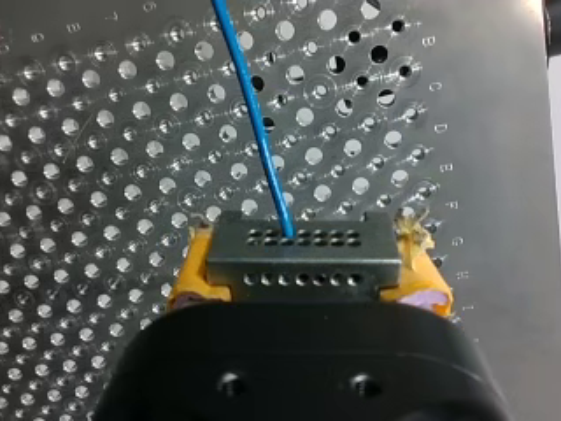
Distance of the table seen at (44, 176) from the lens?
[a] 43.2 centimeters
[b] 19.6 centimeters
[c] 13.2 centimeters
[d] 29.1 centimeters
d
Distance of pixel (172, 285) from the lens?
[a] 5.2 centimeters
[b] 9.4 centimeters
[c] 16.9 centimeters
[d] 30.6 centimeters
d
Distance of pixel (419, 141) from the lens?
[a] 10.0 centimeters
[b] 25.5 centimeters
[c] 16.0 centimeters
b
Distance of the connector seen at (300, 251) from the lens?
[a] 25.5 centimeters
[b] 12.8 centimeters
b
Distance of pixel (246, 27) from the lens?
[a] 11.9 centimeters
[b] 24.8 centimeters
b
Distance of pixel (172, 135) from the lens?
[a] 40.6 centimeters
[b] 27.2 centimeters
b
